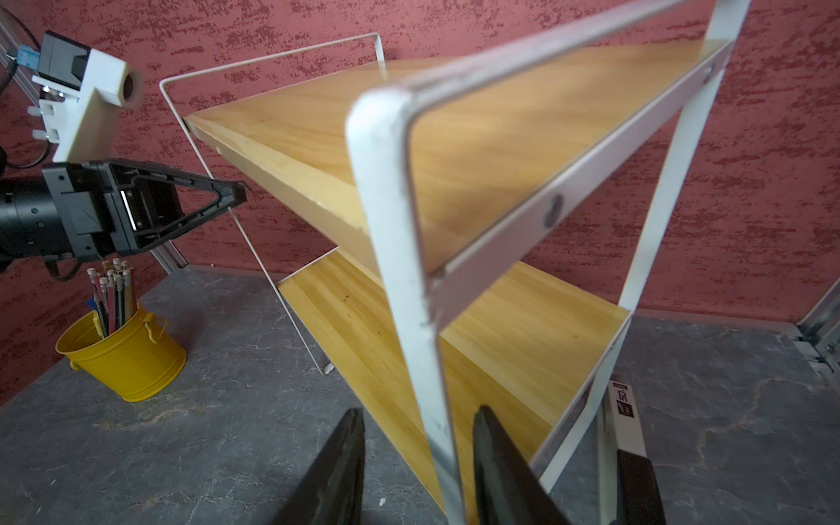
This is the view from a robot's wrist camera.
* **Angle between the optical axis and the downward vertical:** 52°
